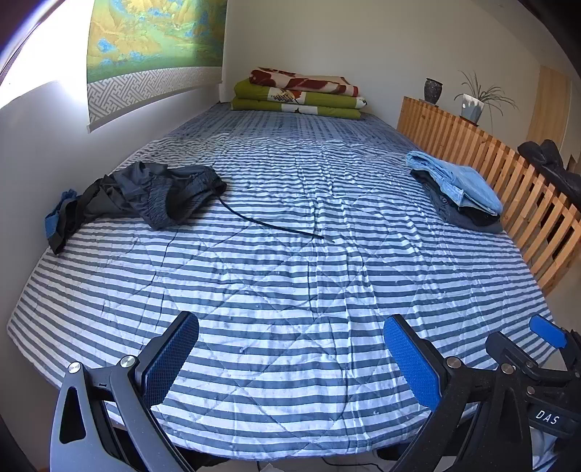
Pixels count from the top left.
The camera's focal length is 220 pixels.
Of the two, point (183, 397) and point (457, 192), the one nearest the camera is point (183, 397).
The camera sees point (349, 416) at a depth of 8.4 inches.
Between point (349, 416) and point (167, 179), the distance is 22.0 inches.
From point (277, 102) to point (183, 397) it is 67.1 inches.
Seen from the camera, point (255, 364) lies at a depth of 10.3 inches.
